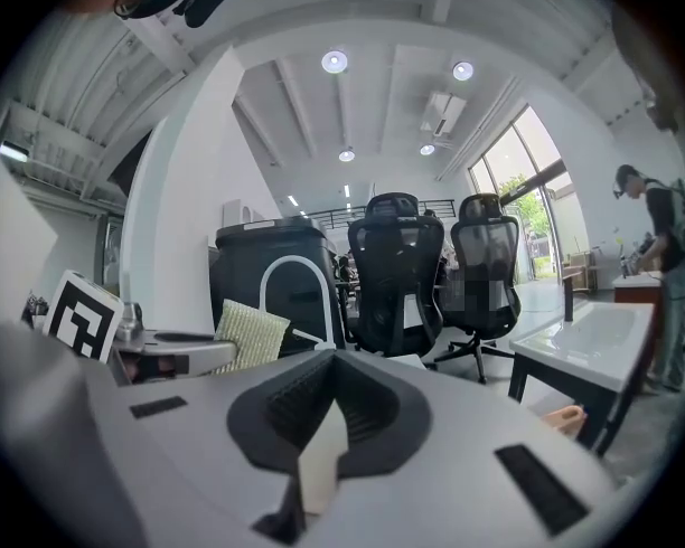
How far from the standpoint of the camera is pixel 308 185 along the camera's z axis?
5.17m

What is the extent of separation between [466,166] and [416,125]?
2.27m

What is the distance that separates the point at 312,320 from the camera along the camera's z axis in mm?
663

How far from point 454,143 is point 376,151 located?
101.01 inches

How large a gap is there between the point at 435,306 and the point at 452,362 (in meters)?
0.62

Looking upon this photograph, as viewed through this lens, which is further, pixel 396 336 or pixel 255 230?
pixel 396 336

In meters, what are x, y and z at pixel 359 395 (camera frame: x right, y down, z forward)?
(0.010, 0.066, 0.080)

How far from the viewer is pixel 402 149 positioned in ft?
15.37

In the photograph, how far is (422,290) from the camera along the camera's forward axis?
806 mm

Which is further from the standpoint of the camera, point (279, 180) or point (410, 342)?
point (279, 180)

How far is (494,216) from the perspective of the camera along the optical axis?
0.74 m

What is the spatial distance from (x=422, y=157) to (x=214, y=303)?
7.02 metres

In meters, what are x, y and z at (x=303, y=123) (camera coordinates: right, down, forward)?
(-1.057, -4.163, 3.648)

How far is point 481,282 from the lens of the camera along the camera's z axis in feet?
2.69

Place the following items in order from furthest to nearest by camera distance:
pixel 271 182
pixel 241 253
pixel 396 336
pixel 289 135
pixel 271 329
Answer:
pixel 271 182 → pixel 289 135 → pixel 396 336 → pixel 241 253 → pixel 271 329

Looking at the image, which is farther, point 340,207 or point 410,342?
point 340,207

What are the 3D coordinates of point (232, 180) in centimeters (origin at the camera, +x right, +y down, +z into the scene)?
(-143.7, -121.4, 178.9)

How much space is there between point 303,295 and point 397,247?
47.5cm

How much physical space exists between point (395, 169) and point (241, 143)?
4.90 m

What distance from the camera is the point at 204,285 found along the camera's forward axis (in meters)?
0.55

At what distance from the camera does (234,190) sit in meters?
1.85

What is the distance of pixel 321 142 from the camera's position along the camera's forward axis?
4497mm

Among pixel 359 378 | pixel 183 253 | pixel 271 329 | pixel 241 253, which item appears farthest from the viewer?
pixel 241 253
